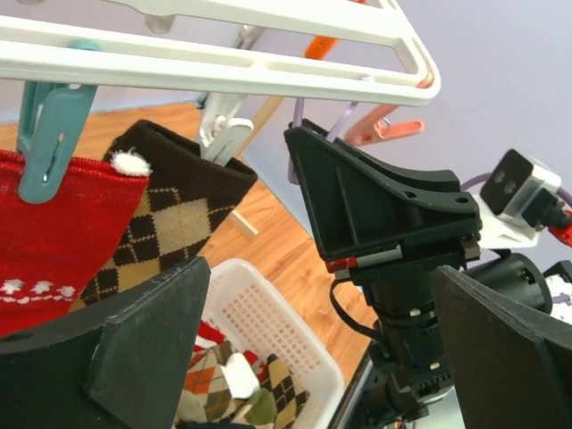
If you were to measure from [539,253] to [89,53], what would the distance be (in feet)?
2.84

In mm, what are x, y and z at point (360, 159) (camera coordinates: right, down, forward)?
(48, -35, 241)

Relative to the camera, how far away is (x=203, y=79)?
15.7cm

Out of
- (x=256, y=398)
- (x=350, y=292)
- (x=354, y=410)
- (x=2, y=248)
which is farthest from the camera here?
(x=350, y=292)

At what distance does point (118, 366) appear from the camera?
0.09m

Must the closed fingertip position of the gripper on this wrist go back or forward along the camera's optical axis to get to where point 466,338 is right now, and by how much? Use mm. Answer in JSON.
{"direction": "back", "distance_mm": 41}

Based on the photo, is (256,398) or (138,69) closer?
(138,69)

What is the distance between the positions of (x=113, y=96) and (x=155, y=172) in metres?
0.67

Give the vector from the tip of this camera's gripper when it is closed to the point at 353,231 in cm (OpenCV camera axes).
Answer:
(2.8, -1.0, 8.3)

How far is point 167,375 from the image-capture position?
11.5 centimetres

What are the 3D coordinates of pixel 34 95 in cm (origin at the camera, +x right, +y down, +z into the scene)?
(-9.3, -4.4, 15.2)

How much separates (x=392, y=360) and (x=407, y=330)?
46mm

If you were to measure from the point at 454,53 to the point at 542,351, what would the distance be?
0.78 metres

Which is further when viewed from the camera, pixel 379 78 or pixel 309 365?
pixel 309 365

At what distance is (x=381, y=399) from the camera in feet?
2.21

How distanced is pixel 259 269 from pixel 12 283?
569 mm

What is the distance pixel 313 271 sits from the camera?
0.86m

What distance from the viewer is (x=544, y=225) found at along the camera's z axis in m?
0.23

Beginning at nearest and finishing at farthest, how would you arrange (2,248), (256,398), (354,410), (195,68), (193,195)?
(195,68)
(2,248)
(193,195)
(256,398)
(354,410)

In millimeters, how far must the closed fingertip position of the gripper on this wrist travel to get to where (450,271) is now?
48

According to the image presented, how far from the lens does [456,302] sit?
0.384ft

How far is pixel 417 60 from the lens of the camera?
0.21m

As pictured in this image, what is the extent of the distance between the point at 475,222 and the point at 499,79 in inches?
24.23

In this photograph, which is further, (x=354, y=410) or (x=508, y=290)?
(x=354, y=410)

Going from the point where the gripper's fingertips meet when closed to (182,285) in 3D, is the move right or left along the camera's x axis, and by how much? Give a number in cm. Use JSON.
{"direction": "left", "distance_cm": 4.5}

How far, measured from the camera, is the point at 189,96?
979 mm

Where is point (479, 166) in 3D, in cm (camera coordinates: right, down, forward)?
(39.9, -9.9, 76.1)
